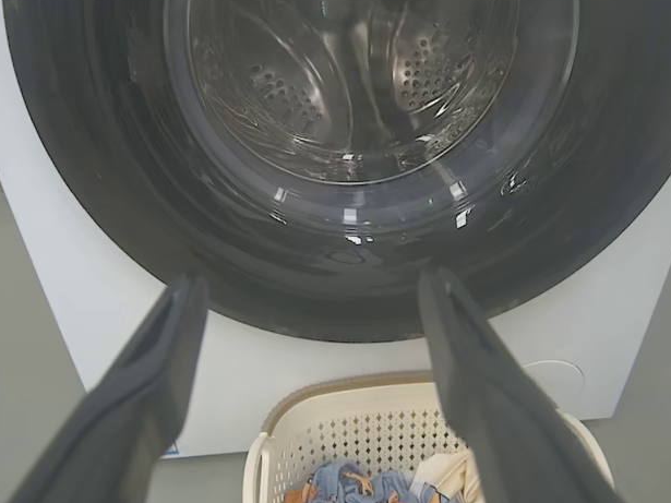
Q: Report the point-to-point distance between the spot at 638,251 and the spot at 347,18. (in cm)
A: 33.2 cm.
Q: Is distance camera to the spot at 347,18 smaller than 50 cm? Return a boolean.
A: True
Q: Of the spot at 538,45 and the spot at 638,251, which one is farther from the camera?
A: The spot at 638,251.
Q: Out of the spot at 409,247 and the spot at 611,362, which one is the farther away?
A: The spot at 611,362.
